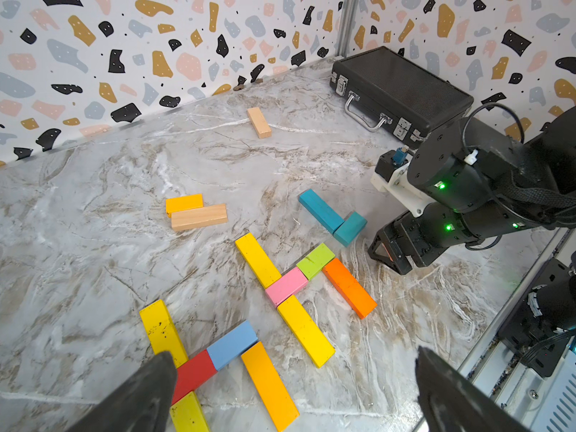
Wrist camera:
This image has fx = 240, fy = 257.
The distance between the lens and the amber leg at (x=268, y=385) is 29 cm.
The distance between the lens and point (x=88, y=109) is 52 cm.
The distance between the lens and point (x=149, y=214) is 42 cm.
The distance between the lens and point (x=405, y=325) is 35 cm.
The distance between the lens and point (x=274, y=206) is 45 cm.
The distance between the lens and point (x=307, y=109) is 62 cm.
